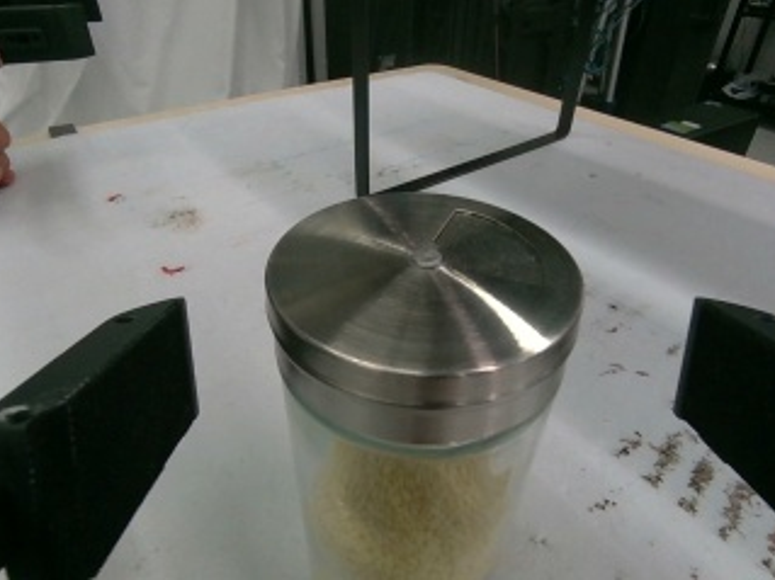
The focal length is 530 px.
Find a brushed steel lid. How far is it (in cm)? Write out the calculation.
Position in the image: (426, 285)
Endpoints: (270, 317), (576, 317)
Apparent size = 576 − 270 = 306 px
Real size ≈ 4.3 cm
Distance = focal length × real size ÷ apparent size = 530 × 4.3 ÷ 306 = 7.4 cm
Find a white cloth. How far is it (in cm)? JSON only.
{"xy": [190, 52], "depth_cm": 149.4}
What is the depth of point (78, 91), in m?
1.418
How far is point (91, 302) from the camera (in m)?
0.235
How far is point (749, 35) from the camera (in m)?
2.652
